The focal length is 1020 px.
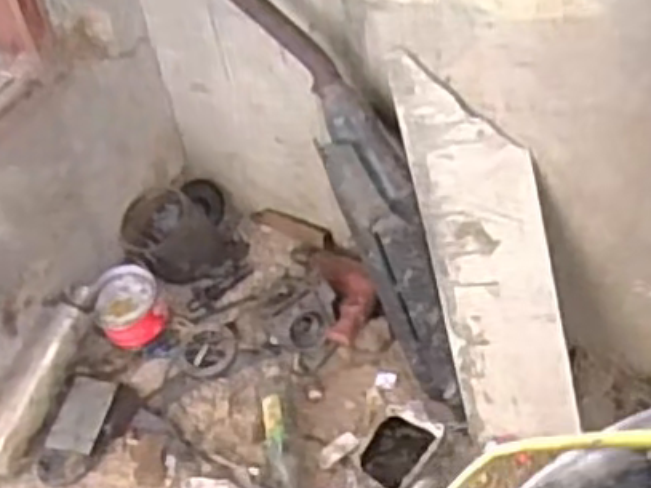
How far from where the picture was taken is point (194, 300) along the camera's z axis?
1.921 metres

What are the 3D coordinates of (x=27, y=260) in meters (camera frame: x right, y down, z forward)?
(-0.491, 0.028, 1.716)

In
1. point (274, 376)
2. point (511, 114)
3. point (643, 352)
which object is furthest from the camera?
point (274, 376)

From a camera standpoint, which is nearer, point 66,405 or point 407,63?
point 407,63

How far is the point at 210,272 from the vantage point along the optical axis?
1.963 m

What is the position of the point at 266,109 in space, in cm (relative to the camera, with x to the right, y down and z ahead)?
(-10.1, -22.8, 178.3)

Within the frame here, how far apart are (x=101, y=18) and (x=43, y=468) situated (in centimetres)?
75.1

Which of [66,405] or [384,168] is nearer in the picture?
[384,168]

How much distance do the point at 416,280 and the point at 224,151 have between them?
53.6 centimetres

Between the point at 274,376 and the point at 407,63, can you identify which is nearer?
the point at 407,63

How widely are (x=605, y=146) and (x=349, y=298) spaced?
59.1cm

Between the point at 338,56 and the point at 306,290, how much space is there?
0.457 metres

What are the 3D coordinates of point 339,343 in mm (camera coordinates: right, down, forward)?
(26, 181, 1853)

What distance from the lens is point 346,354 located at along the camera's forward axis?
1.850 metres

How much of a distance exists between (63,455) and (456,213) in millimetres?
782

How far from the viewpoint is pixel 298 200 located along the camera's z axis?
6.385 ft

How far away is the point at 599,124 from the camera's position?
141.3cm

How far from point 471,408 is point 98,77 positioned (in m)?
0.819

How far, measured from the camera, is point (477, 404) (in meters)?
1.651

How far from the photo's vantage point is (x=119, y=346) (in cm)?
184.9

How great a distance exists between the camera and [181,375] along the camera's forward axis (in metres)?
1.821

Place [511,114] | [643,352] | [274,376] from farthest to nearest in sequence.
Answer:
[274,376] > [643,352] > [511,114]

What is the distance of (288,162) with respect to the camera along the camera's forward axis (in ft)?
6.188
